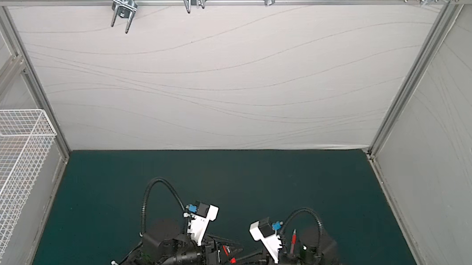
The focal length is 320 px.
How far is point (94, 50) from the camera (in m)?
0.945
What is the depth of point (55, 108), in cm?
111.0
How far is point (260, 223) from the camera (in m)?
0.697
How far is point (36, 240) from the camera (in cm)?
104.8
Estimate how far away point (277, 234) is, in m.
0.691
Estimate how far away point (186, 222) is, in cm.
68.3
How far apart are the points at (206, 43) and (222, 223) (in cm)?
54.3
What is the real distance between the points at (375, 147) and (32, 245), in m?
1.270
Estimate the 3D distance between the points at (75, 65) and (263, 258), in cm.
79.5
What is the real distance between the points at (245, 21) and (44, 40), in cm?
57.8
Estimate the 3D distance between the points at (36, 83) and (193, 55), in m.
0.502
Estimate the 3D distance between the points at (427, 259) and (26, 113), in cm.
120.6
